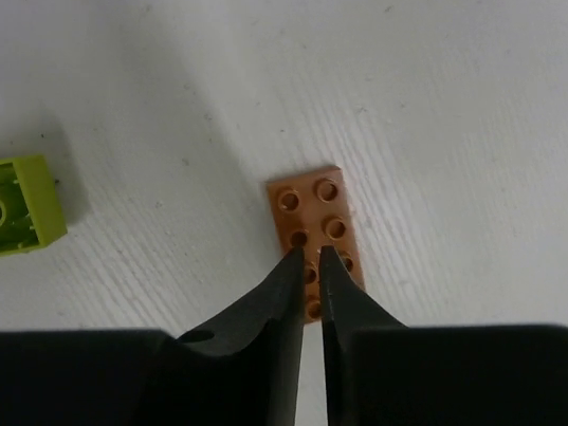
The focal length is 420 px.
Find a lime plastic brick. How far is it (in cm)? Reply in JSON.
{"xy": [25, 220], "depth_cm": 14.5}
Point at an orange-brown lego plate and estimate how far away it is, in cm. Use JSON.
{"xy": [310, 209], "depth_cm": 17.4}
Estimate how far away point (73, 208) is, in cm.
16.1
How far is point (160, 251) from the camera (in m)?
0.171
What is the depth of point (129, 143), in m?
0.161
